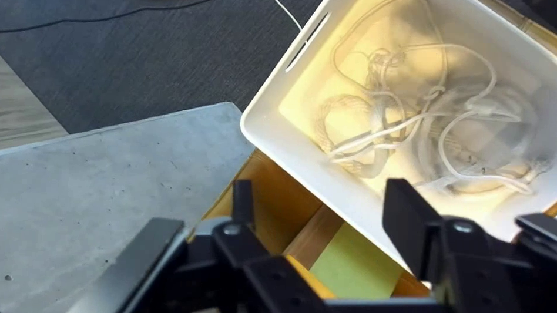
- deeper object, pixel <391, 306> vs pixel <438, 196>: Pixel <438, 196>.
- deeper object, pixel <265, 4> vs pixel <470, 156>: Pixel <265, 4>.
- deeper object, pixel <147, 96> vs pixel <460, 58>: Pixel <147, 96>.
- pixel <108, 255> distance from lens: 63.7 cm.
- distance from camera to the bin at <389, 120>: 68.7 cm.
